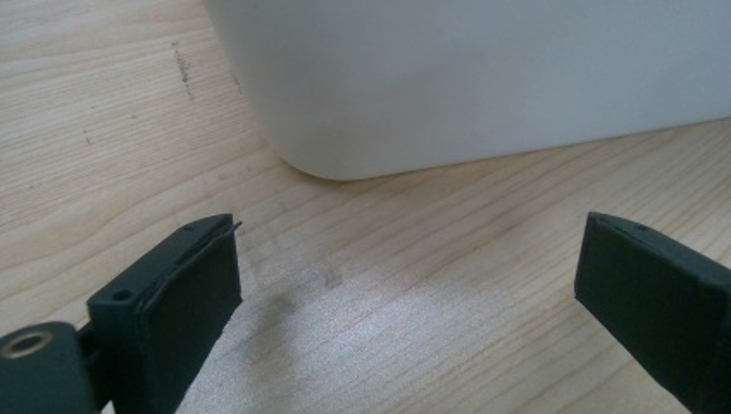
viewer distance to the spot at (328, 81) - 0.094 m
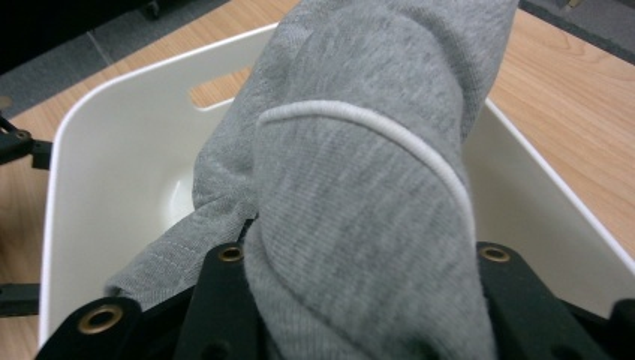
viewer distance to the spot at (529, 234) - 0.152 m
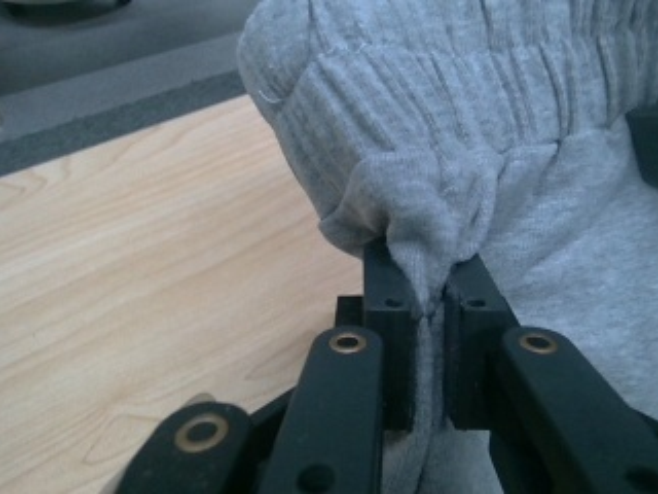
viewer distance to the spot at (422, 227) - 0.087 m
